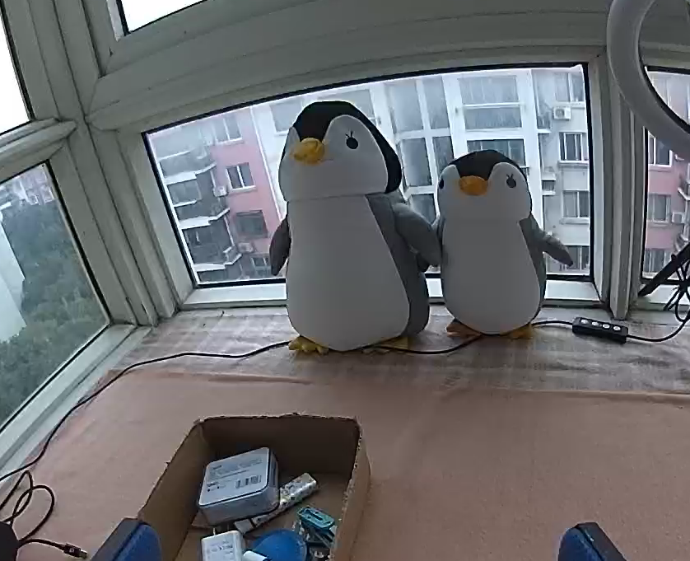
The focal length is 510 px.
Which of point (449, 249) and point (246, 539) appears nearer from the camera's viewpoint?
point (246, 539)

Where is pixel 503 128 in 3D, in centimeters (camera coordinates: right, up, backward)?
(19.1, 19.3, -58.9)

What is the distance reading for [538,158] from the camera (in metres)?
0.590

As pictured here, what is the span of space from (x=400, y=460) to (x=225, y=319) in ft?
1.421

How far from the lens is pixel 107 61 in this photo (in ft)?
2.114

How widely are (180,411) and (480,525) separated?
388mm

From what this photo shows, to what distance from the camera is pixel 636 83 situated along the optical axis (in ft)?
1.287

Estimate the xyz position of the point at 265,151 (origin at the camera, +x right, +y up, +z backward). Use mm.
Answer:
(-114, 190, -716)

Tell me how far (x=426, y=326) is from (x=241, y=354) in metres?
0.251

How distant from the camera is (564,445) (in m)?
0.415

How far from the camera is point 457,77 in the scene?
57.8 cm

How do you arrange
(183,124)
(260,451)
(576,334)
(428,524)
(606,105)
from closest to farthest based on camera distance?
(428,524) < (260,451) < (606,105) < (576,334) < (183,124)

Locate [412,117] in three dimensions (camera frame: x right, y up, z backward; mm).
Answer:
(82, 209, -619)

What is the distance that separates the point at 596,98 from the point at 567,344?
292mm

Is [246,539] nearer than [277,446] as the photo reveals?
Yes

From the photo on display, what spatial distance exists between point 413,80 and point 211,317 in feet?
1.567

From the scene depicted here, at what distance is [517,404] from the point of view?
0.481 metres

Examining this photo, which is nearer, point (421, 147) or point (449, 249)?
point (449, 249)

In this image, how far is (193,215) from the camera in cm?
80.8

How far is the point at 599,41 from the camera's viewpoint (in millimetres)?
445

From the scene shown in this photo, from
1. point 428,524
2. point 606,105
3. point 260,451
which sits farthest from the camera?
point 606,105

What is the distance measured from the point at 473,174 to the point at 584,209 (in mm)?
187

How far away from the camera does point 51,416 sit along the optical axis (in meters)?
0.627
